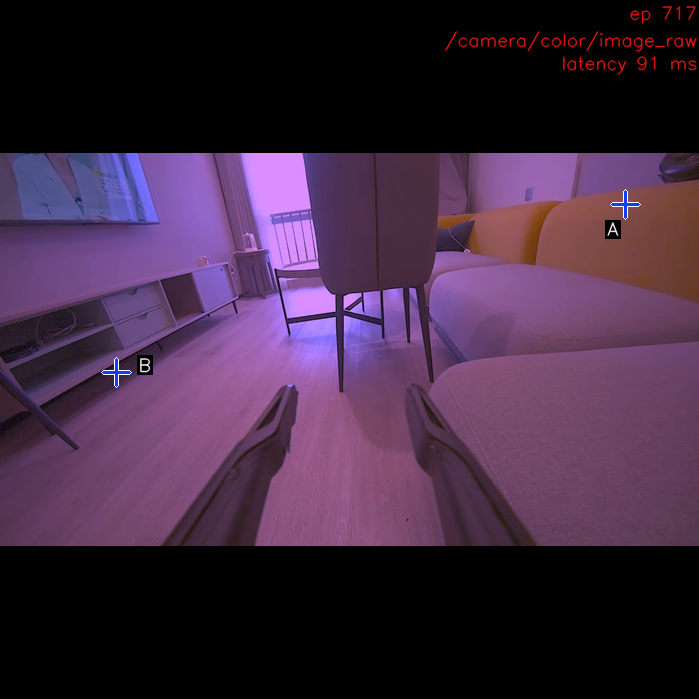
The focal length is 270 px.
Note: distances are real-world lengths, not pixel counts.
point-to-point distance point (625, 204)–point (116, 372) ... 9 feet
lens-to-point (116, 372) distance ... 6 feet
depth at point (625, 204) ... 3 feet
